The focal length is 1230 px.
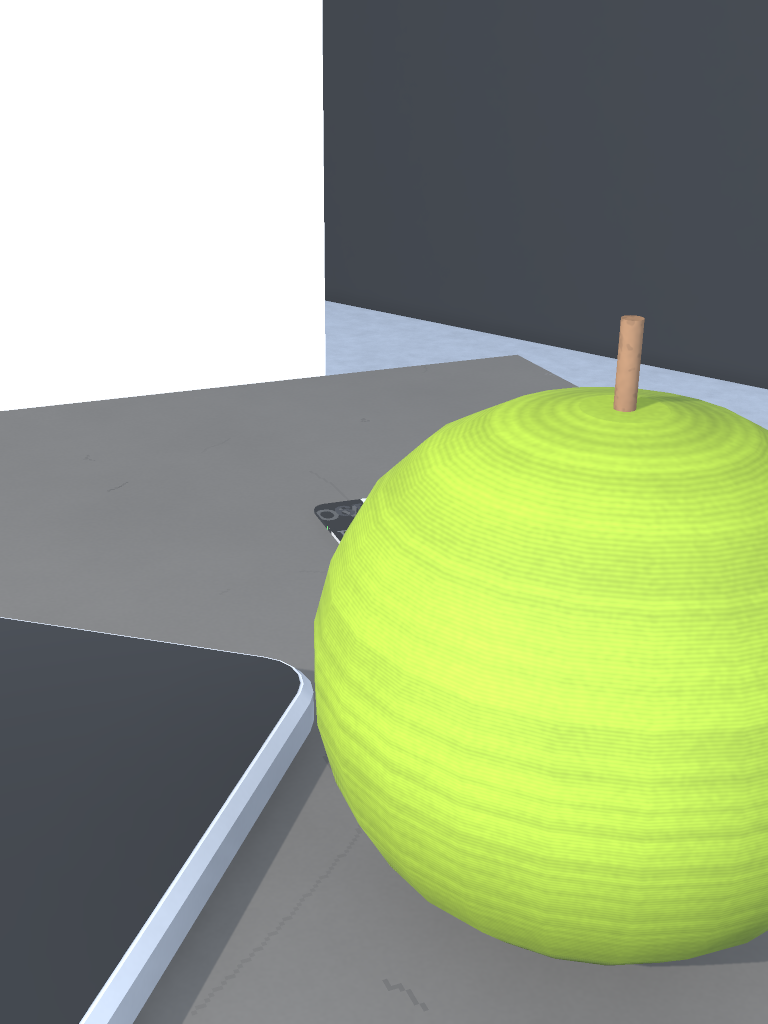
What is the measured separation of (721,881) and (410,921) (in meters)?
0.047

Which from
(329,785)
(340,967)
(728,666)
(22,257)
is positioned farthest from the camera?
(22,257)

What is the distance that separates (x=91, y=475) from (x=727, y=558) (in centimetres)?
20.3

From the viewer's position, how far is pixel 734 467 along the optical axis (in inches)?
4.97

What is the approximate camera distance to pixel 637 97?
340.6cm

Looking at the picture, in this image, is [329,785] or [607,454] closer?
[607,454]

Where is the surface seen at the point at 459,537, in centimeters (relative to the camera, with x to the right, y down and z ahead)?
(0.8, 0.3, 12.5)

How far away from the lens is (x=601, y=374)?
353.9 cm

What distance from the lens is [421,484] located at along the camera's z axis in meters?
0.133

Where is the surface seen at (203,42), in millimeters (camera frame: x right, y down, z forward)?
(-77, -200, 525)

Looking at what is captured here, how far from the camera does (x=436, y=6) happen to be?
12.202ft

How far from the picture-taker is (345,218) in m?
4.187

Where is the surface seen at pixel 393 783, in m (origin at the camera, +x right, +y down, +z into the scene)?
(0.001, 0.028, 0.127)

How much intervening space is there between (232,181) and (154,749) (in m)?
0.421

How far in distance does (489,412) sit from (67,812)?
7.5 centimetres

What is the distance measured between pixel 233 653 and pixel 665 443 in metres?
0.093

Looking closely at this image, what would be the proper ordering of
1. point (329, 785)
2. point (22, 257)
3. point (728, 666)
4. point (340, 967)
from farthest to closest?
1. point (22, 257)
2. point (329, 785)
3. point (340, 967)
4. point (728, 666)

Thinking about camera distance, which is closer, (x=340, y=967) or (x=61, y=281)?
(x=340, y=967)

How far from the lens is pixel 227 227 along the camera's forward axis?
1.830 ft

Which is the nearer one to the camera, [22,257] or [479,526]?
[479,526]

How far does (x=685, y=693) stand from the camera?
0.375 ft

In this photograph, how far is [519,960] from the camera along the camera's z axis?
14.7 centimetres

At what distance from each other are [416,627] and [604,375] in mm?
3487
